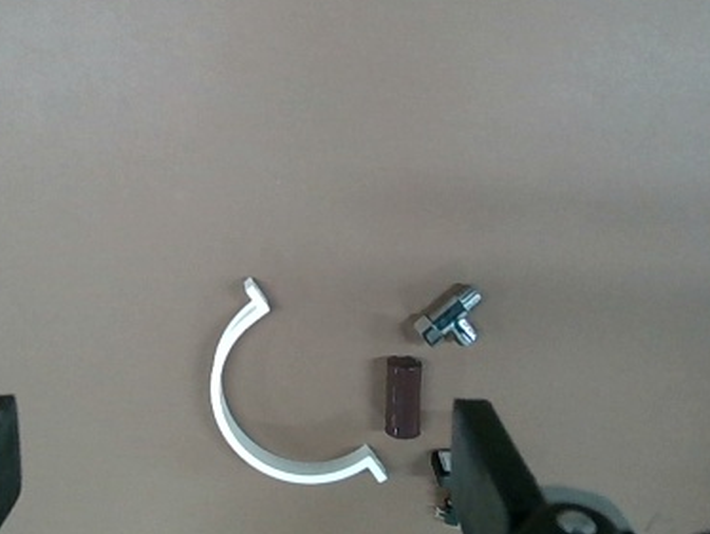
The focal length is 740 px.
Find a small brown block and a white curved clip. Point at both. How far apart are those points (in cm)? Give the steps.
Small brown block: pixel (403, 396), depth ≈ 59.6 cm
White curved clip: pixel (242, 439), depth ≈ 60.6 cm
Offset across the image ≈ 13.7 cm
Depth offset = 60.6 - 59.6 = 1.0 cm
Straight-line distance = √(offset across the image² + depth offset²) = √(13.7² + 1.0²) = 13.7 cm
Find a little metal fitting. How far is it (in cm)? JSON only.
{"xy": [447, 318], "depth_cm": 59.9}
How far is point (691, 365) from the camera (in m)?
0.627
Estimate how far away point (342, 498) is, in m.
0.626
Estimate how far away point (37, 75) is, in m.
0.592
